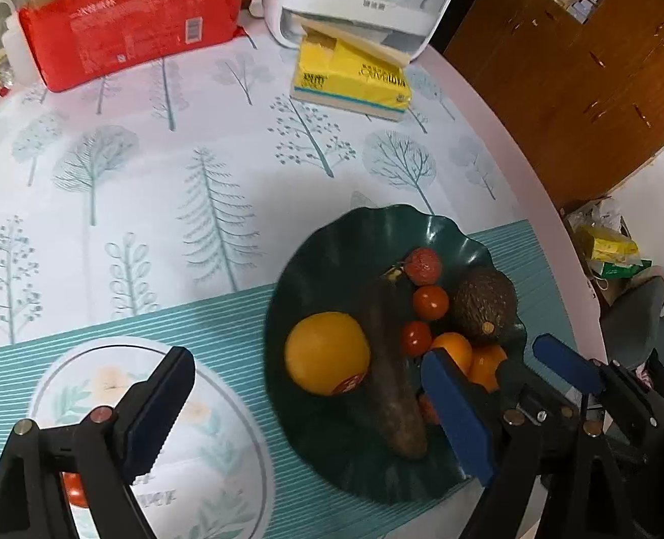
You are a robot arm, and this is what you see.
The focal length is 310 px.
<question>How much distance separates the camera from the point at column 324, row 12? I need it in centimetres. A rough figure will do.</question>
<answer>29</answer>
<question>What's the distance from my viewpoint to the point at column 115, row 425? I need it in centimetres. A rough figure will do.</question>
<answer>6</answer>
<question>Which is farther from the spot the photo was taken from, the point at column 293, row 303 or the point at column 494, row 170?</question>
<answer>point at column 494, row 170</answer>
<question>How far is the point at column 494, row 170 located from the point at column 324, row 12? I need it in centimetres. A rough figure will do.</question>
<answer>31</answer>
<question>Are the camera and the point at column 343, row 515 separated by more than 39 cm? True or false?</question>
<answer>False</answer>
<question>Which of the two, the point at column 370, row 301 or the point at column 446, row 260, is further from the camera?</question>
<answer>point at column 446, row 260</answer>
<question>What is the Euclidean distance between the point at column 446, row 260 and the point at column 293, row 303? I need it in centimetres. A rough figure will do.</question>
<answer>15</answer>
<question>Estimate the distance that separates the point at column 115, row 425 and the point at column 370, row 301. I need it in centimetres. A rough figure will do.</question>
<answer>17</answer>
